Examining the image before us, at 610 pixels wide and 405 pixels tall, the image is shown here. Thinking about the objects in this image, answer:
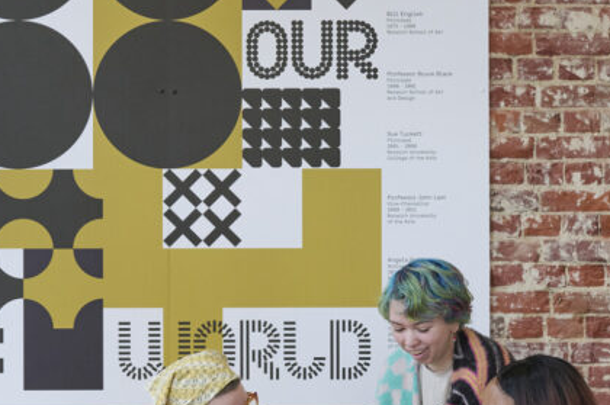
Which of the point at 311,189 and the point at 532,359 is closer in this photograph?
the point at 532,359

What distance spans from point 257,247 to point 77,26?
96 cm

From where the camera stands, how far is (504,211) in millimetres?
4433

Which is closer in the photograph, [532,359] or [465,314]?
[532,359]

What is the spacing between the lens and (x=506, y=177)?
4440 millimetres

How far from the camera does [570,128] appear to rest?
14.7 ft

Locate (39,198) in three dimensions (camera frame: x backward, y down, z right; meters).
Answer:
(-4.34, -0.01, -0.89)

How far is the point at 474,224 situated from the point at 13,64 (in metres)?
1.64

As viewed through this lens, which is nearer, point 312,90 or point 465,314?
point 465,314

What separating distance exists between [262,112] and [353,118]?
0.31 metres

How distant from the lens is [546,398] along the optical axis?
2.84m

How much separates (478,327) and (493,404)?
1.50 metres

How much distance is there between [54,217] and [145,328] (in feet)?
1.58

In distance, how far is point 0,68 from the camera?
172 inches

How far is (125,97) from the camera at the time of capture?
4.38 m

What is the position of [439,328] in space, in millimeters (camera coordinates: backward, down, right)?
(-3541, 340, 360)

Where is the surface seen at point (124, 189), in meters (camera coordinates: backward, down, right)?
(-4.35, -0.04, -0.60)

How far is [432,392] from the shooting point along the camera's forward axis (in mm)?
3575

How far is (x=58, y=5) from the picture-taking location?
440 cm

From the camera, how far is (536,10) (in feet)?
14.7

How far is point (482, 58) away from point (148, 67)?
112 cm

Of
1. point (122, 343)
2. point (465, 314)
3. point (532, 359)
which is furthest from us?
point (122, 343)

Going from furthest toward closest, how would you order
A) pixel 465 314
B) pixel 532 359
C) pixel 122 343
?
1. pixel 122 343
2. pixel 465 314
3. pixel 532 359
